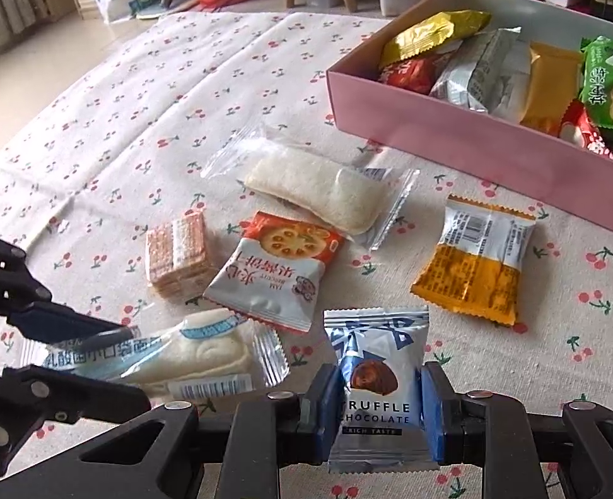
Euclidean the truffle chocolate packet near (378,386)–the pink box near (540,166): 6.7 inches
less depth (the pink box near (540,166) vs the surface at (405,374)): the surface at (405,374)
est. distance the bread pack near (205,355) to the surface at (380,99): 7.0 inches
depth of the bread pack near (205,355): 7.1 inches
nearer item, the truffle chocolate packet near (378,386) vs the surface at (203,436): the surface at (203,436)
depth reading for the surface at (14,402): 4.8 inches
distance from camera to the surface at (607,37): 11.9 inches
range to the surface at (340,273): 9.5 inches
